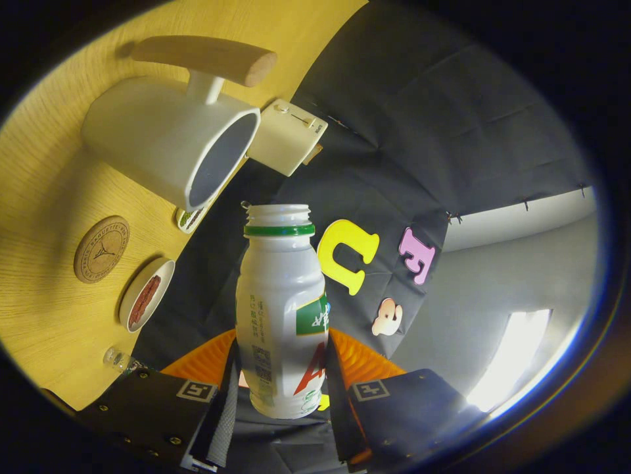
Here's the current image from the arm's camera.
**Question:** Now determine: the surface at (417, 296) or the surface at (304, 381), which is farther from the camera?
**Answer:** The surface at (417, 296)

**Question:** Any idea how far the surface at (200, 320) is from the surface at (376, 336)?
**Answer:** 792 mm

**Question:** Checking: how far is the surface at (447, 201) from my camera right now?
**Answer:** 999 mm

